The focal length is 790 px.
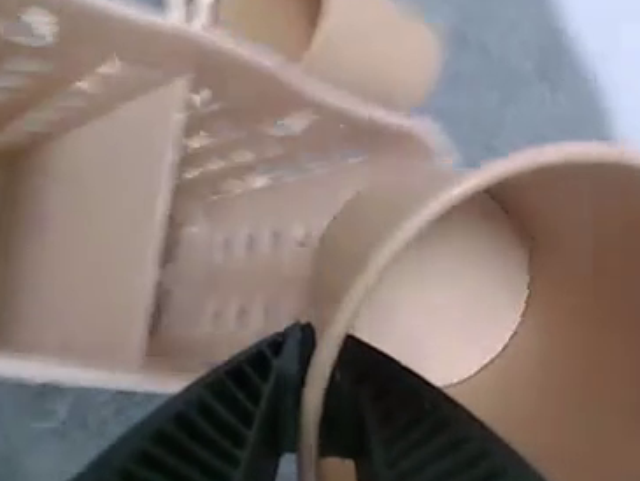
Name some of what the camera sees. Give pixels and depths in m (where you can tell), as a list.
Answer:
- basket (20,239): 0.280 m
- paper cup (598,380)

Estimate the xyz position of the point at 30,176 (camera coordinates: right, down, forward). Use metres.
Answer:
(-0.101, -0.023, 0.284)

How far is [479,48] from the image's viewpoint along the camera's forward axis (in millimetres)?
482

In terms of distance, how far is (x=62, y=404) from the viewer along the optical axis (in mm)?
304

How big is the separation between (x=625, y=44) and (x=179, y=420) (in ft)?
1.760

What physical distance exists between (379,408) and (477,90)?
39.4cm

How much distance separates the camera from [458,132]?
1.515 feet

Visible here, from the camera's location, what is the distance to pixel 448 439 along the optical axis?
102mm

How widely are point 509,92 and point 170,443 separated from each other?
43.6 centimetres

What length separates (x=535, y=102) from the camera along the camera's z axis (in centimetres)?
51.8

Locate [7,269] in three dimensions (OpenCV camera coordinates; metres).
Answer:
(-0.107, 0.010, 0.282)

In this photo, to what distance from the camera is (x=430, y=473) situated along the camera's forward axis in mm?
96

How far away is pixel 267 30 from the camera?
36.1 cm

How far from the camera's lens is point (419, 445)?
10.1 centimetres
